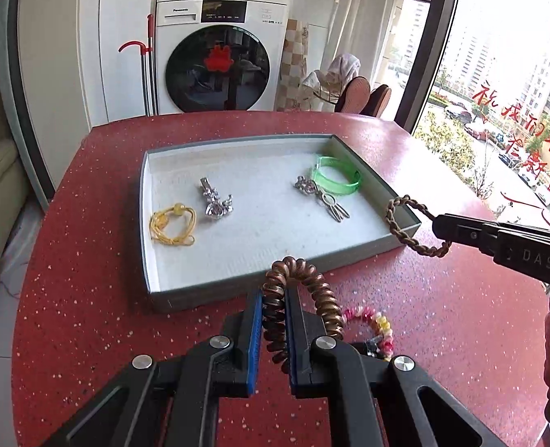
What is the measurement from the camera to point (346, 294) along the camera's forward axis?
22.6 centimetres

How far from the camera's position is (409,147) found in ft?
1.651

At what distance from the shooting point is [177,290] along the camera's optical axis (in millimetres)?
167

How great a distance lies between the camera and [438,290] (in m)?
0.240

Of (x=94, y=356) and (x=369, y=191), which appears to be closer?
(x=94, y=356)

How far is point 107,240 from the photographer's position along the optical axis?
229mm

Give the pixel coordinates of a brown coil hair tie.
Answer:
(324, 296)

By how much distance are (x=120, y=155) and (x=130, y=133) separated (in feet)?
0.267

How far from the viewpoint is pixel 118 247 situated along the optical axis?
8.89 inches

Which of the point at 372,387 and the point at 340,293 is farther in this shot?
the point at 340,293

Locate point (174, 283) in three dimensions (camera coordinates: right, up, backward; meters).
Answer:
(-0.089, -0.053, -0.207)

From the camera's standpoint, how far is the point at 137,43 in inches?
24.64

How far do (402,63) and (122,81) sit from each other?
59.83 inches

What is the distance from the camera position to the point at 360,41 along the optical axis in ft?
2.992

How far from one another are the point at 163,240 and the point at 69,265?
117 mm

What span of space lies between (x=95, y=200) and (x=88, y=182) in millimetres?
51

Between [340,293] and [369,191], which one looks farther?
[369,191]

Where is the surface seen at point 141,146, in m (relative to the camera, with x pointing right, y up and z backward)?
(-0.222, 0.130, -0.363)
